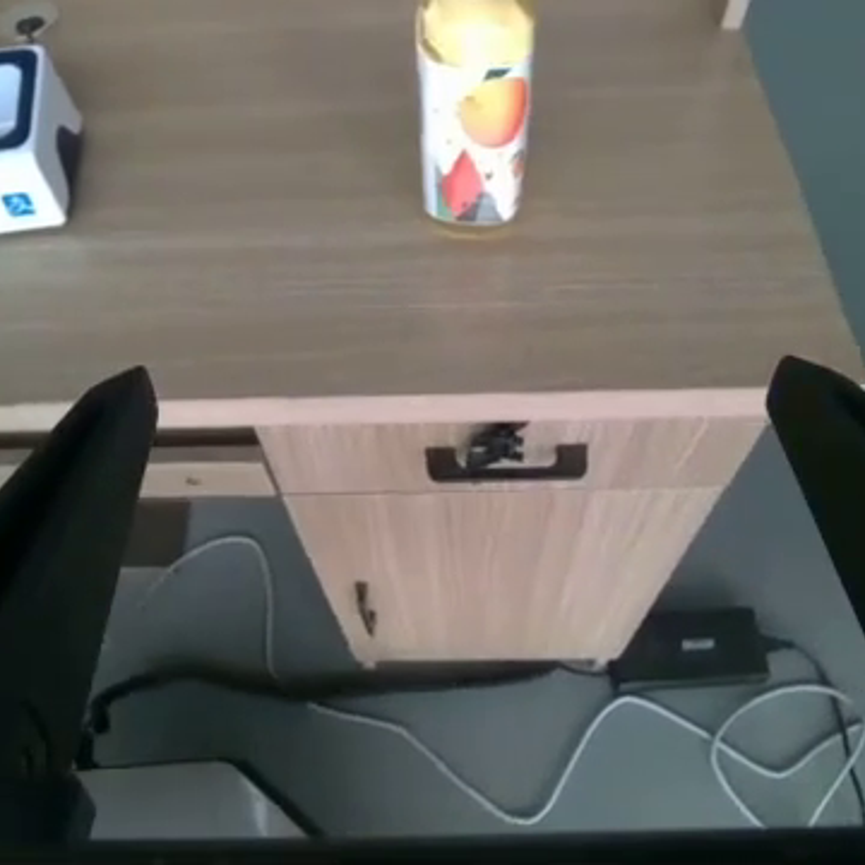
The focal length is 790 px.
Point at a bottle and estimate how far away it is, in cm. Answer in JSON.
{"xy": [491, 154], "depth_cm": 44.4}
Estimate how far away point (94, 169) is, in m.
0.56
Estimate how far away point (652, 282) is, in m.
0.48
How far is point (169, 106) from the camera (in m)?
0.60
